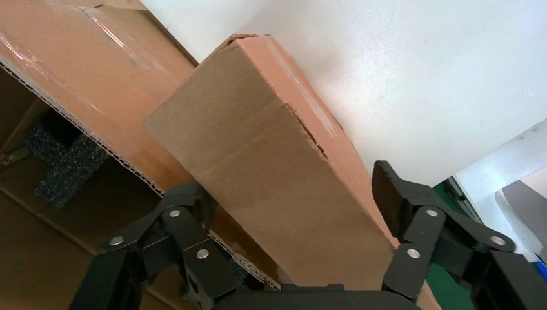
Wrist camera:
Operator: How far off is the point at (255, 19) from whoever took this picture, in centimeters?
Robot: About 30.0 cm.
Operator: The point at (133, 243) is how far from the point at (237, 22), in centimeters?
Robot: About 27.0 cm.
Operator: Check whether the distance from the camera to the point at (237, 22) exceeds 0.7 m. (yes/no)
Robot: No.
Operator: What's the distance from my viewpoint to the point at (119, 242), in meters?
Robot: About 0.098 m.
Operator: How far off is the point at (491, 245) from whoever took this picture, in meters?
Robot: About 0.096 m.
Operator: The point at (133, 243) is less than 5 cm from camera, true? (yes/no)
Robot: No.
